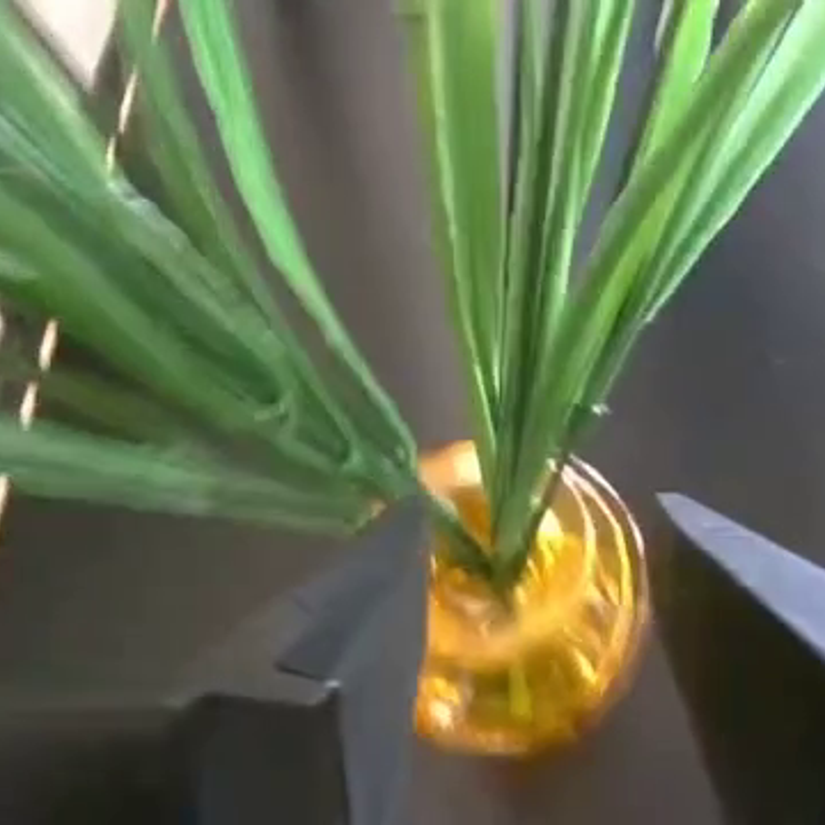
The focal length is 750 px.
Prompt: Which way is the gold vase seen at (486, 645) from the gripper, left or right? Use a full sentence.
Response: In the photo, the gold vase seen at (486, 645) is found to the left of the gripper.

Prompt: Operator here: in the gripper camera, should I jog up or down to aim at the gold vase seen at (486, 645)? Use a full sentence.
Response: Judging by the wrist camera, the tool tip reaches alignment with the gold vase seen at (486, 645) by moving down.

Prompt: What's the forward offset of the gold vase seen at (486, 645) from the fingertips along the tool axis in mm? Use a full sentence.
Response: The gripper's remaining advance to be level with the gold vase seen at (486, 645) is 28 millimeters.

